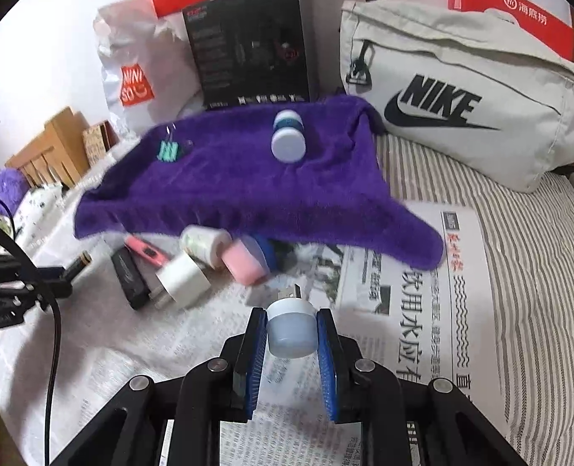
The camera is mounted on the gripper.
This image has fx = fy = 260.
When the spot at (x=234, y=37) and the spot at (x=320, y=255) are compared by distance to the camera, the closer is the spot at (x=320, y=255).
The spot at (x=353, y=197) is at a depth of 17.3 centimetres.
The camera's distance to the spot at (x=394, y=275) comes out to 16.9 centimetres.
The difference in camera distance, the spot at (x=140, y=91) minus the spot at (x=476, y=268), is 21.2 centimetres.
